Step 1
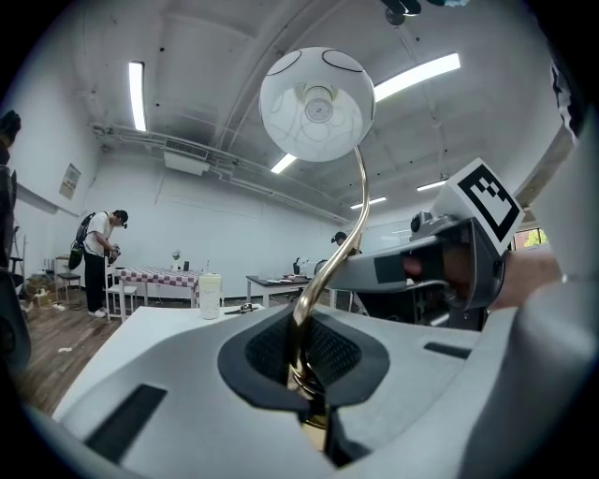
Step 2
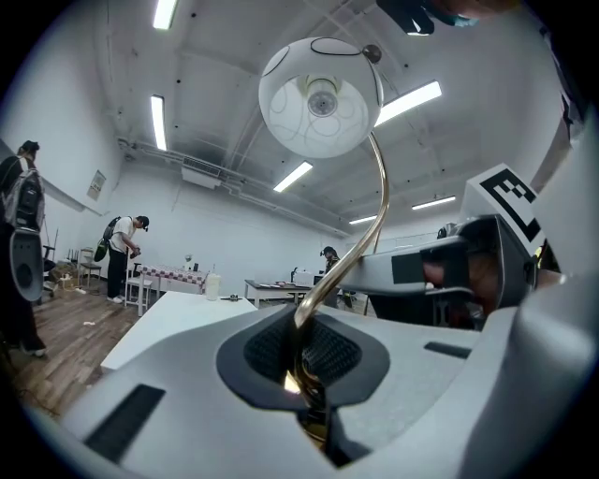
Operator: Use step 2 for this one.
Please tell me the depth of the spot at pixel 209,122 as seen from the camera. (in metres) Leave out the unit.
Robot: 1.92
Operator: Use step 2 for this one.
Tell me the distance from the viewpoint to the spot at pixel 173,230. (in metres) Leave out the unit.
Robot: 2.74
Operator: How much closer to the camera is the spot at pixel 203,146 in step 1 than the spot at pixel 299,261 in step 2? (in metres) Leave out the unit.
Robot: 2.95
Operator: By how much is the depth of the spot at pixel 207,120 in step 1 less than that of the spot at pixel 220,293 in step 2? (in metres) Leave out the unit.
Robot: 1.43
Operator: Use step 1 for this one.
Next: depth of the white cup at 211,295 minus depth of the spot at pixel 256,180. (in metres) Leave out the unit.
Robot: -3.08
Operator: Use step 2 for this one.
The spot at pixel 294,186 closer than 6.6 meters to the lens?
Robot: yes
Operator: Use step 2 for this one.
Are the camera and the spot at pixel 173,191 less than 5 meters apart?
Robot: yes
